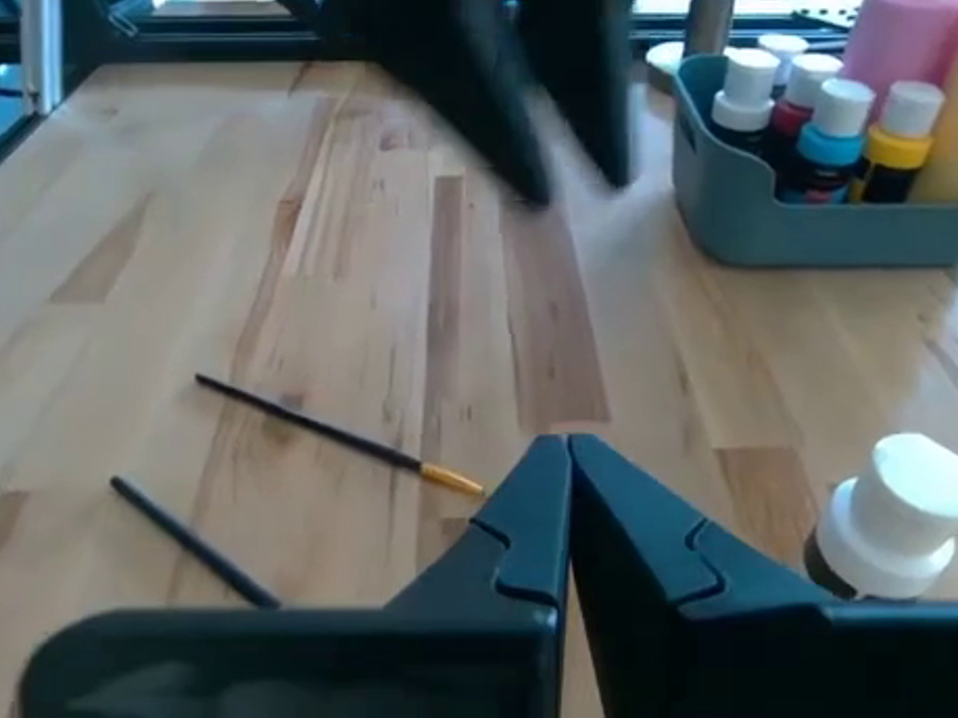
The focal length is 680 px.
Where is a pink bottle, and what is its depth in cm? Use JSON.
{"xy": [908, 9], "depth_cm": 34.9}
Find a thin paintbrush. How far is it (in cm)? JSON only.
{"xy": [430, 470], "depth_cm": 29.5}
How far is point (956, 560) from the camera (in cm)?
26.9
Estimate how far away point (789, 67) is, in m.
0.398
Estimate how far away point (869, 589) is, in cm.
19.2
